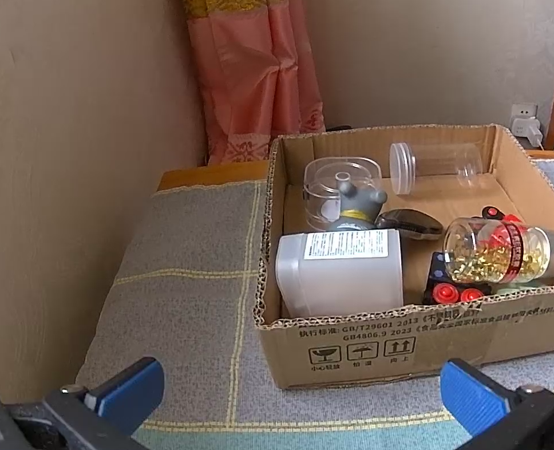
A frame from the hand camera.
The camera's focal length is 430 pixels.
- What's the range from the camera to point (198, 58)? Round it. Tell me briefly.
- Point (198, 58) has a depth from the camera of 0.79 metres.
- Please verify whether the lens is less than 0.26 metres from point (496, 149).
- No
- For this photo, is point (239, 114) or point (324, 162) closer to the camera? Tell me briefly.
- In the depth comparison of point (239, 114) and point (324, 162), the closer one is point (324, 162).
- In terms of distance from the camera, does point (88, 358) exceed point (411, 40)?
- No
